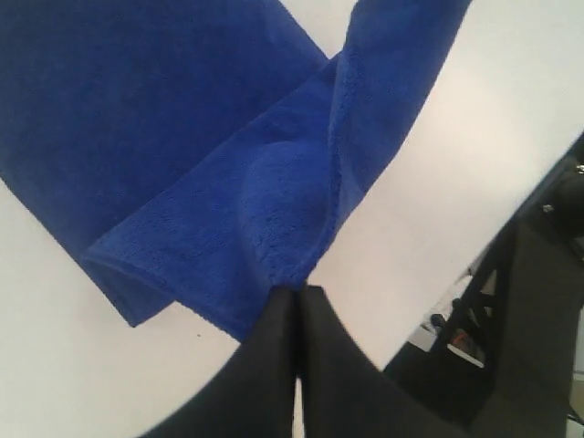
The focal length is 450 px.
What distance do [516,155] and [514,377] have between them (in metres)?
0.25

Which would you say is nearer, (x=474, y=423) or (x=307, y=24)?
(x=307, y=24)

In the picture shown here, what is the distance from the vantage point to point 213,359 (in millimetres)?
358

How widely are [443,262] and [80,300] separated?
1.055ft

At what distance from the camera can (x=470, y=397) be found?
53.9cm

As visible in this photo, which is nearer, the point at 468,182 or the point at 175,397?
the point at 175,397

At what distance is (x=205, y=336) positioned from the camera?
0.36m

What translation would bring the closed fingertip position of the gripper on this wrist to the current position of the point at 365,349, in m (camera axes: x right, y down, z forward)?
(0.064, 0.100, 0.277)

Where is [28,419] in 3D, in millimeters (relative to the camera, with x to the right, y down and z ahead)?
(-181, 153, 313)

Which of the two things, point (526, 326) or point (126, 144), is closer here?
point (126, 144)

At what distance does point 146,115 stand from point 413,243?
27.0 cm

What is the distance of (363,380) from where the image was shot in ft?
0.24

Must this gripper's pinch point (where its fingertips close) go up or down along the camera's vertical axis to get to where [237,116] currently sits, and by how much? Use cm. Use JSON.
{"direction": "up", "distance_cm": 10.5}

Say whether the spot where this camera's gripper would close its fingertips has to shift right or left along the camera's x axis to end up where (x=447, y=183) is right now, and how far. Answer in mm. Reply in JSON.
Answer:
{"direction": "right", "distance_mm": 159}

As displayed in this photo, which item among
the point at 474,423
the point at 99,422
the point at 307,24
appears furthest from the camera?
the point at 474,423

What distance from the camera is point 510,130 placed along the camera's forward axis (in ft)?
1.65

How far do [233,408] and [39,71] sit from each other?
14.56 inches

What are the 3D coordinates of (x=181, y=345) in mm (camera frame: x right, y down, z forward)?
(-86, 115, 354)

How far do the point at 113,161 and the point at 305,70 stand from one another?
0.635 ft

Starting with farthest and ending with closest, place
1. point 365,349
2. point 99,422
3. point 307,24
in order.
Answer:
1. point 307,24
2. point 365,349
3. point 99,422

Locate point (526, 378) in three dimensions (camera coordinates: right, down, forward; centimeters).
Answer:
(27.3, 20.8, 52.4)

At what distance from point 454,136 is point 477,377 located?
294 mm

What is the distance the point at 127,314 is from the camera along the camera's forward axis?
0.34 metres

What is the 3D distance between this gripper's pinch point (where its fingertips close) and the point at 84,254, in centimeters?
26.5

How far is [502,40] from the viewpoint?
0.54 metres

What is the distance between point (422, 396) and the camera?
1.924 feet

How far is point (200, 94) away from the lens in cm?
39.2
